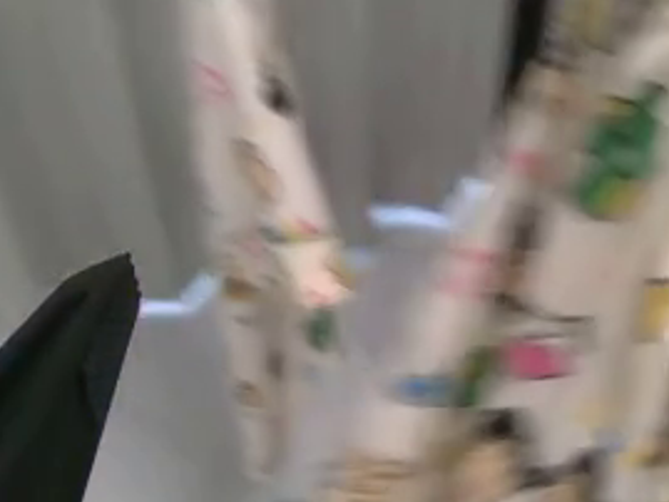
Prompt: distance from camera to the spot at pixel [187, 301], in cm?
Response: 148.4cm

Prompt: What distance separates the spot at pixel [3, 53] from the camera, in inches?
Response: 44.3in

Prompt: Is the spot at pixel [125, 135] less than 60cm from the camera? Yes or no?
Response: no

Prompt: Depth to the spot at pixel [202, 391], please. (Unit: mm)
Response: 1319mm

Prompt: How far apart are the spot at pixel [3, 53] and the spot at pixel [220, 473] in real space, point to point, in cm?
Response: 65.7cm

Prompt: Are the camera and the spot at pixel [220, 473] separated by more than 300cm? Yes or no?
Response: no

